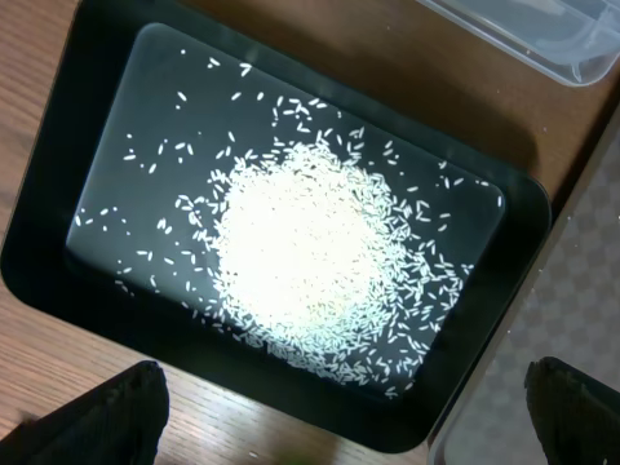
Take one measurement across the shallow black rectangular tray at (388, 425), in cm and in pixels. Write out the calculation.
Real span ≈ 27.7 cm
Opposite edges: (40, 127), (499, 319)
Apparent span = √((499 − 40)² + (319 − 127)²) = 498 px
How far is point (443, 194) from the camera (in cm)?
26.2
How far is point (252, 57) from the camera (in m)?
0.238
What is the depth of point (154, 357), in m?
0.246
